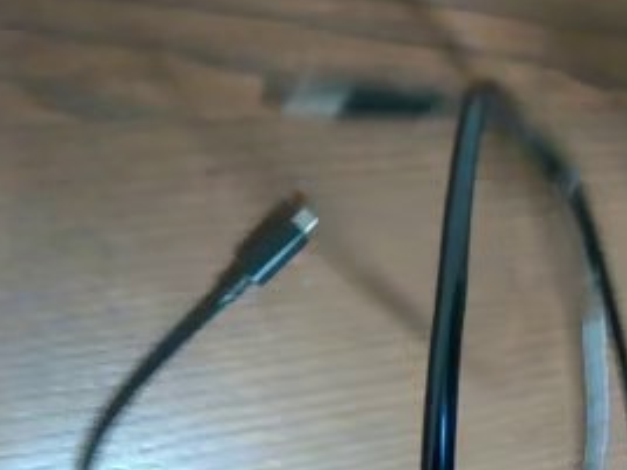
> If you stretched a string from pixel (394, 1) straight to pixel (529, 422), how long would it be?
15.3 centimeters
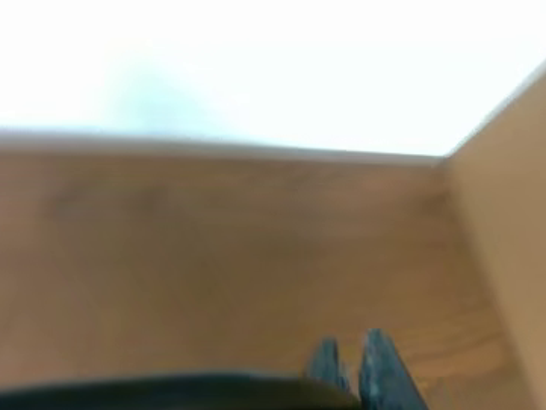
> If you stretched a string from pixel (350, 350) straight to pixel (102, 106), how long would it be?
38.3 centimeters
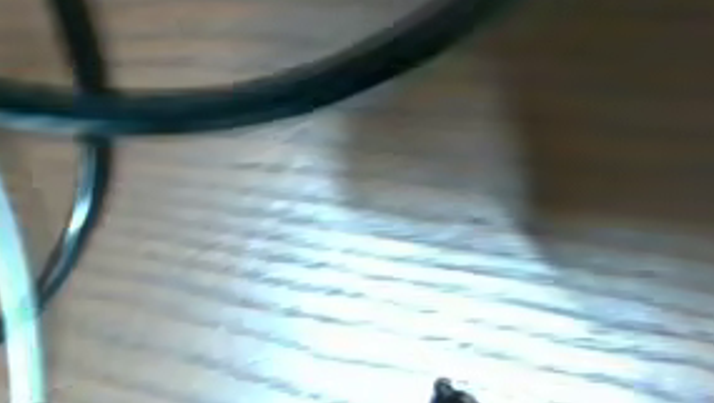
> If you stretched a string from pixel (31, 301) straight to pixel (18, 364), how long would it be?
1.6 centimeters
